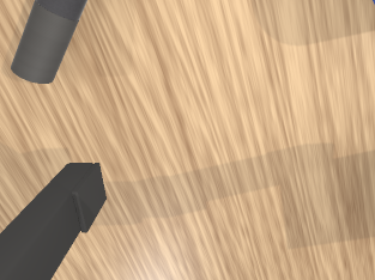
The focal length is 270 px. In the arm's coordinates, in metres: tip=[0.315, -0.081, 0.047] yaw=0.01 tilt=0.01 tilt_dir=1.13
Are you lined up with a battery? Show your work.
Battery: pixel (55, 11)
Where the gripper would land: (238, 150)
Gap right in the image ≈ -0.063 m
Gap up in the image ≈ 0.062 m
Image right, in the arm's axes = (cos(yaw), sin(yaw)) = (cos(0.01), sin(0.01)) = (1.000, 0.010)
Image up, in the arm's axes = (-sin(yaw), cos(yaw)) = (-0.010, 1.000)
Move = gap right · image right + gap up · image up = -0.063 · (1.000, 0.010) + 0.062 · (-0.010, 1.000) = (-0.064, 0.061) m
New position = tip + move = (0.315, -0.081) + (-0.064, 0.061) = (0.251, -0.020) m
Distance to move = √((-0.064)² + 0.061²) = 0.088 m
Lined up (within 0.02 m)? 0.088 ≥ 0.02, so no
